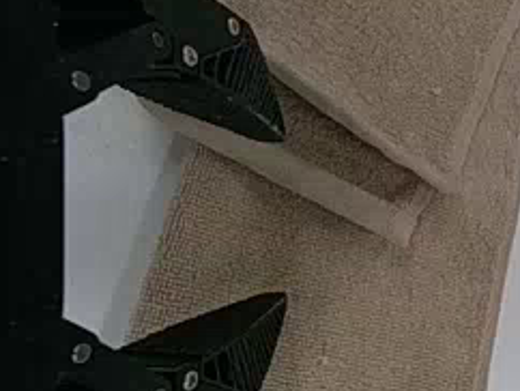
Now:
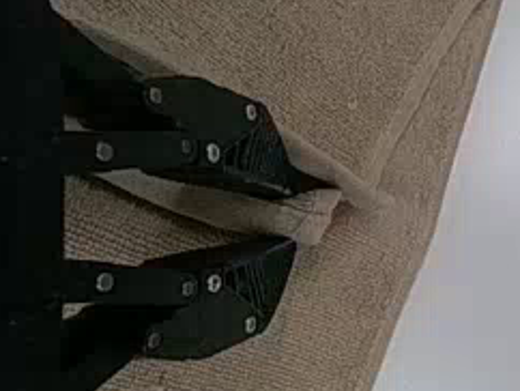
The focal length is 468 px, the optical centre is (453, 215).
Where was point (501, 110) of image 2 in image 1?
out of view
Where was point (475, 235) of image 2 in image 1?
out of view
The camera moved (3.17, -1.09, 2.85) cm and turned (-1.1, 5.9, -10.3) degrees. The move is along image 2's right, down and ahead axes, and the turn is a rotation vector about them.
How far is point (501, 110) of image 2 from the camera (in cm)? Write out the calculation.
Match in image 1: out of view, so can't triangulate
Estimated depth: about 28.6 cm
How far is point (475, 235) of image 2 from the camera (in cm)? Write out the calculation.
Match in image 1: out of view, so can't triangulate
Estimated depth: about 27.0 cm
